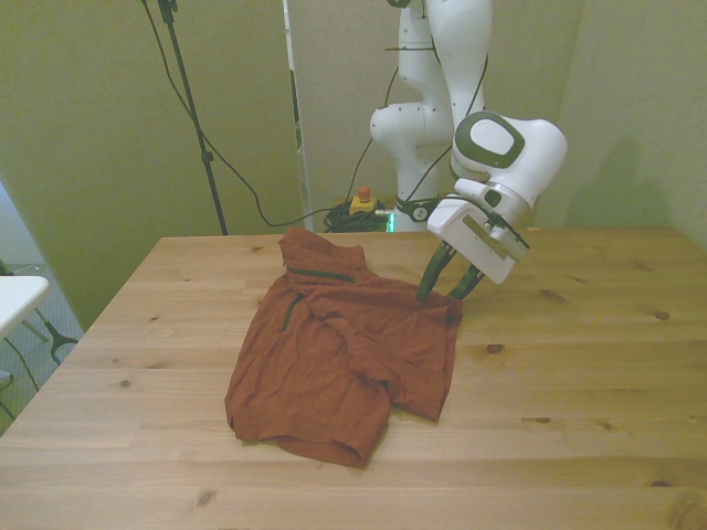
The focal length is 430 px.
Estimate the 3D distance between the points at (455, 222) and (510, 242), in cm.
13.5
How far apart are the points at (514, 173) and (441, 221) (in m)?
0.145
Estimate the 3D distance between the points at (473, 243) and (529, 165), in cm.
14.7
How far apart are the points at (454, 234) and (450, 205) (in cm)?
4.5
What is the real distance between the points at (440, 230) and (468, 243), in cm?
6.5
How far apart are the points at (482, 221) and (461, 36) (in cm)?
31.8
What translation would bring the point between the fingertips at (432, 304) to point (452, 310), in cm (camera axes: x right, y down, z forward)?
3.6, 1.2, 1.2
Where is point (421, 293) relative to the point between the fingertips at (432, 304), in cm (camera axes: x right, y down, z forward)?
-2.3, -2.0, -2.9
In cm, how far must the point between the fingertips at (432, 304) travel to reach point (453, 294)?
4.8
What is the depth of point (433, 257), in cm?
70.1
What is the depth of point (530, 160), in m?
0.674
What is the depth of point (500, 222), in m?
0.690
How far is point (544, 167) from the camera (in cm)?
67.4
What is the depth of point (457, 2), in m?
0.704
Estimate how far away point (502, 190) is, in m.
0.680
